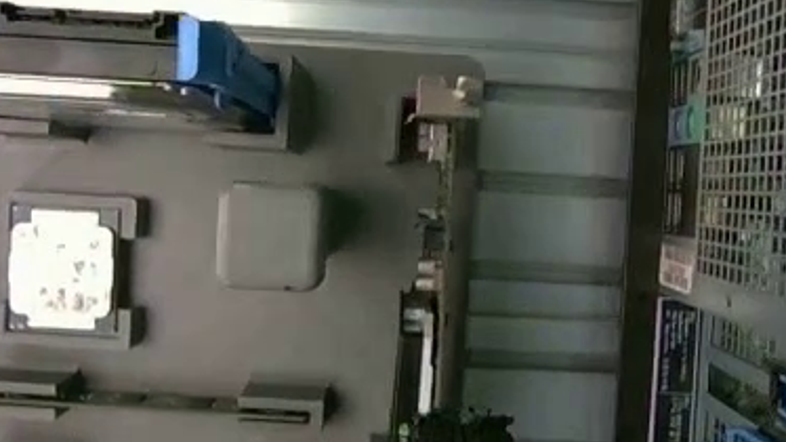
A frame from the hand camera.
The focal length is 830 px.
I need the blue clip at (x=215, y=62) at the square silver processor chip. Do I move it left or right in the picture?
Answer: left
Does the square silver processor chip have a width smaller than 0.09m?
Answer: Yes.
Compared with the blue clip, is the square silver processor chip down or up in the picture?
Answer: down
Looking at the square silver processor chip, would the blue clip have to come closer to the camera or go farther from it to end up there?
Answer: farther
